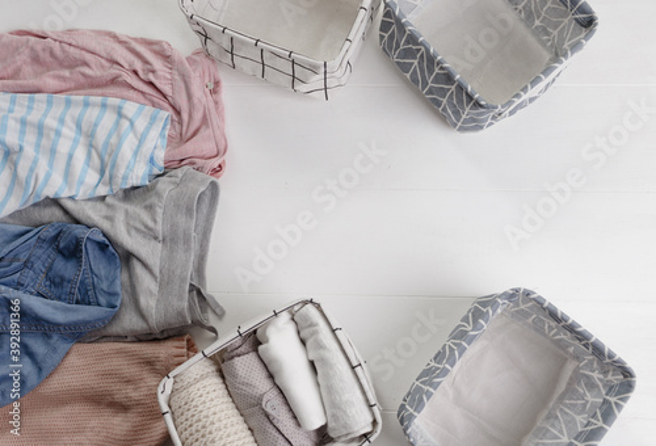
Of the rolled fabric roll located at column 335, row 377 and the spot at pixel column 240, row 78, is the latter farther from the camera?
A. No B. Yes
B
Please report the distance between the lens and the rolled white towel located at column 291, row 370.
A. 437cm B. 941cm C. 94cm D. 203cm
C
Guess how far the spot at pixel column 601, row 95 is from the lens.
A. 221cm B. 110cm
B
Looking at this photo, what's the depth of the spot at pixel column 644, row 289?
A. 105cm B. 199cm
A
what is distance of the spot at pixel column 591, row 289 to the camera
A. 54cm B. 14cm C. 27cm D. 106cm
D
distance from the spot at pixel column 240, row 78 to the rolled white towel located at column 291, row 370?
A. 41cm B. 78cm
A
